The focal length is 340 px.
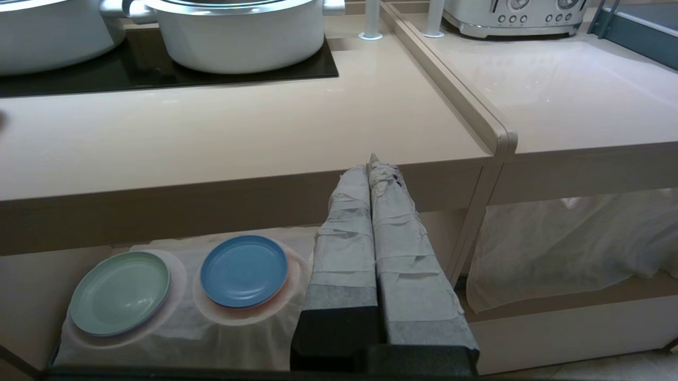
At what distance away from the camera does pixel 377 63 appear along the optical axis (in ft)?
2.149

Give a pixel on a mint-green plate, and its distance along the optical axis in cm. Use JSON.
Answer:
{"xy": [121, 292], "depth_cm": 73.9}

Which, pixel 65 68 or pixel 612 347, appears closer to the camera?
pixel 65 68

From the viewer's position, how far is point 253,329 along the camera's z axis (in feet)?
2.273

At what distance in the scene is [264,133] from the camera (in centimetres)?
46.7

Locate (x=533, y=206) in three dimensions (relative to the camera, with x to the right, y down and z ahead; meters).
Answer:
(0.391, 0.026, 0.675)

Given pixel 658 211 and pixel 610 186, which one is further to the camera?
pixel 658 211

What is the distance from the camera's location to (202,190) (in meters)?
0.396

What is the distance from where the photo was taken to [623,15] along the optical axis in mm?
717

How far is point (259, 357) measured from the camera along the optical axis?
706 mm

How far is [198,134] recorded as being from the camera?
46.5cm

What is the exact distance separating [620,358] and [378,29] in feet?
4.066

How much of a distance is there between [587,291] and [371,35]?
80.6cm

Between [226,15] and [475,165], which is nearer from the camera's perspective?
[475,165]

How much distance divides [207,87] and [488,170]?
0.469 meters

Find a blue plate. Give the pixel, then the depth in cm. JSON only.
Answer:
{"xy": [243, 271], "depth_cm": 77.6}

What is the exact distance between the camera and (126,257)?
78.2cm

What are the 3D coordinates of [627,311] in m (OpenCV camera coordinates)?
(0.732, 0.299, 0.846)

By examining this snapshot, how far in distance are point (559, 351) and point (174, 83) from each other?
3.876ft
